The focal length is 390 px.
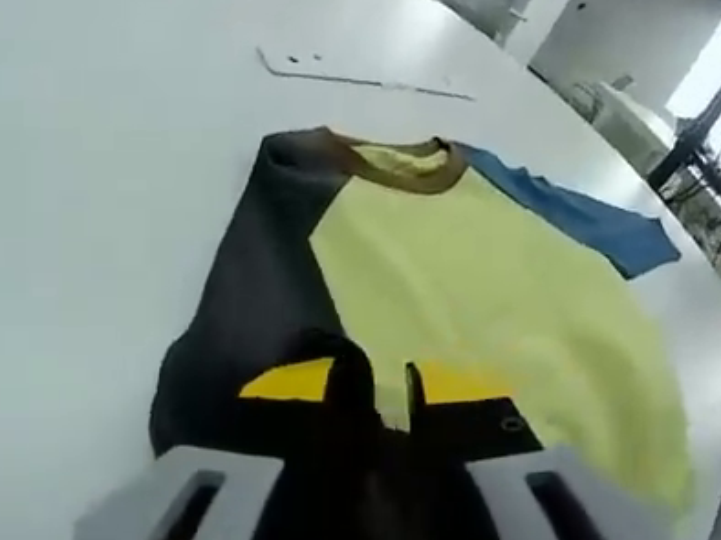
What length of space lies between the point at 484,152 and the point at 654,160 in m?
2.054

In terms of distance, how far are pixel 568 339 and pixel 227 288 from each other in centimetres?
21.5

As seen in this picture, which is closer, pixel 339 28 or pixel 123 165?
pixel 123 165

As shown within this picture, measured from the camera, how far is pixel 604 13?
10.357 feet

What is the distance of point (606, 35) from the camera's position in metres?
3.258

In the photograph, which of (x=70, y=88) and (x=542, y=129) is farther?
(x=542, y=129)

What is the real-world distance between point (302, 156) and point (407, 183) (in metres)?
0.080

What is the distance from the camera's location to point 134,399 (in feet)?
0.435

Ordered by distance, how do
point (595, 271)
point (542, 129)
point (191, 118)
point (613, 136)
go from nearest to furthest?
1. point (191, 118)
2. point (595, 271)
3. point (542, 129)
4. point (613, 136)

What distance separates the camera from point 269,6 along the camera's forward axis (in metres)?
0.414

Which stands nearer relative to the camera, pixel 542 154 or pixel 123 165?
pixel 123 165

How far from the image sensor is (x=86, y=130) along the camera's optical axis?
19.3 cm

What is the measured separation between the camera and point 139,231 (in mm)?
177

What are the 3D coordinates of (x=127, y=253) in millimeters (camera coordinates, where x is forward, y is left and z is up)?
(167, 115, 3)

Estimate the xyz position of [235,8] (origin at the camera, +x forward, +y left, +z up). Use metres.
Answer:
(0.376, 0.160, 0.314)

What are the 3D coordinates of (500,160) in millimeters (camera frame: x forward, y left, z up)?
(379, -149, 113)

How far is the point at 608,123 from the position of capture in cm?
192.9

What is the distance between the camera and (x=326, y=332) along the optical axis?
174 mm

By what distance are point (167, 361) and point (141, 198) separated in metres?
0.099

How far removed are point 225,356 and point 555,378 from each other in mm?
183

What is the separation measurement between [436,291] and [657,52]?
15.905 ft

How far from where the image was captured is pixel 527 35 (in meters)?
3.347

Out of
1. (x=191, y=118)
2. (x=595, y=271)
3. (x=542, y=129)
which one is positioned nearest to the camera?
(x=191, y=118)
